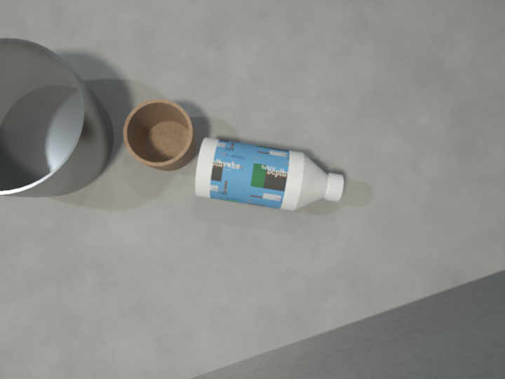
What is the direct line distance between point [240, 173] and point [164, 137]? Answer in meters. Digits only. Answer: 0.12
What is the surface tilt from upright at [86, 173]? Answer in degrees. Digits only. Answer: 5
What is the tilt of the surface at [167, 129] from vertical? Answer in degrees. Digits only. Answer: 90
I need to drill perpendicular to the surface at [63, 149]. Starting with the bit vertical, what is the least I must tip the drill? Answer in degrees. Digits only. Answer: 0
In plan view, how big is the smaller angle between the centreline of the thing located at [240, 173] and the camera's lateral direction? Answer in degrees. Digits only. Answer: 9
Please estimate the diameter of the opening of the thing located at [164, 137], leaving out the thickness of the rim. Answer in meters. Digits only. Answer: 0.06
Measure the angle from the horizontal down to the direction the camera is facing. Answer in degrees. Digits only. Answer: 83
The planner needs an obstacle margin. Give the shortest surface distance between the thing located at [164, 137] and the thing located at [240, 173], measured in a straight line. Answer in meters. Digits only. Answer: 0.01
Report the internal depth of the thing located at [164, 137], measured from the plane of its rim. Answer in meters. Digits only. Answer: 0.05
